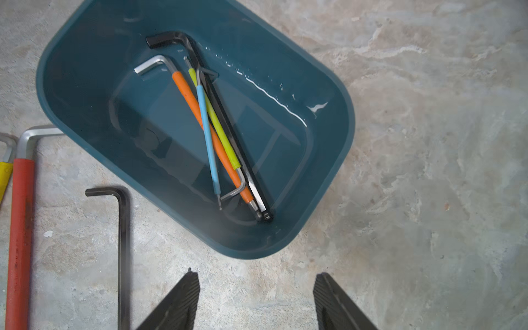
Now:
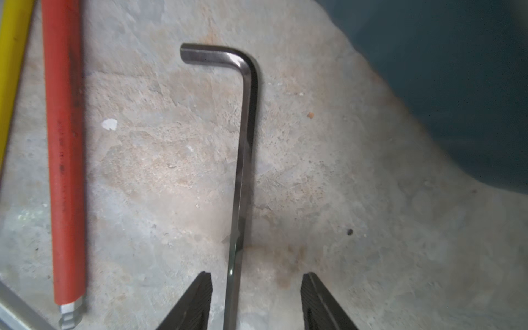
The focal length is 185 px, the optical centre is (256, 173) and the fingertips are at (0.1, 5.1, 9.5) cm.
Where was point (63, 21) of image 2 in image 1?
[23, 188]
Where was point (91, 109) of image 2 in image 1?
[37, 227]
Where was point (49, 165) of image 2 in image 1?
[8, 265]
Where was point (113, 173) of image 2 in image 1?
[49, 262]
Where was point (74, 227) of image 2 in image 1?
[21, 300]
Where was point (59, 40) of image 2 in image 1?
[20, 197]
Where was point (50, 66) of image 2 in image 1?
[14, 210]
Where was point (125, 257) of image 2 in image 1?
[55, 315]
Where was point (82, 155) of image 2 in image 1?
[29, 255]
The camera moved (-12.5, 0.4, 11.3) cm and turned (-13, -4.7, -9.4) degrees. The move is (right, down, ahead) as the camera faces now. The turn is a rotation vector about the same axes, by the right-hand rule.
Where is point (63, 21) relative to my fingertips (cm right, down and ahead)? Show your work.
Match in image 1: (23, 188)
Lens distortion: small, but non-square pixels can throw off triangulation
Depth by eye ~ 9.9 cm
Right of the camera ~ -10.4 cm
Down from the camera ~ -7.6 cm
From the fingertips = (right, down, depth) - fingertips = (-10.4, -7.6, 9.9) - (0.1, 5.1, 9.5) = (-10.5, -12.7, 0.4) cm
Is that point where the fingertips would close? no
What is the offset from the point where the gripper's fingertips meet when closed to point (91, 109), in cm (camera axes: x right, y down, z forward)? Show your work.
Match in image 1: (37, 227)
Lens distortion: small, but non-square pixels can throw off triangulation
Depth by eye ~ 11.2 cm
Right of the camera ~ -10.0 cm
Down from the camera ~ -3.7 cm
From the fingertips = (right, down, depth) - fingertips = (-10.0, -3.7, 11.2) - (0.1, 5.1, 9.5) = (-10.1, -8.8, 1.7) cm
Is that point where the fingertips would close? no
